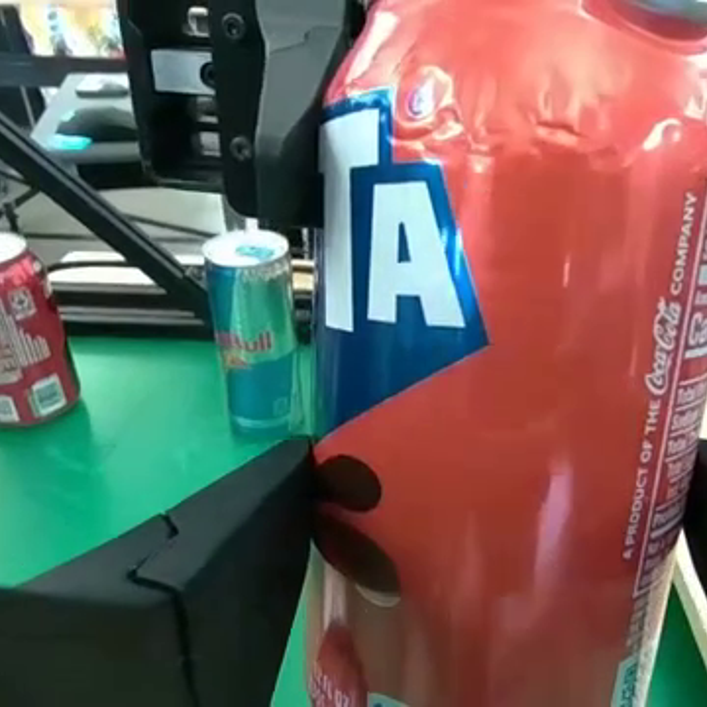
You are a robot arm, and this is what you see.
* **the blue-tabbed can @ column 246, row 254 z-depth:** 38.8 centimeters.
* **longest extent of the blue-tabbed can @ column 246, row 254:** 13.8 centimeters.
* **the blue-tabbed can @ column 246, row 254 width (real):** 4.8 centimeters.
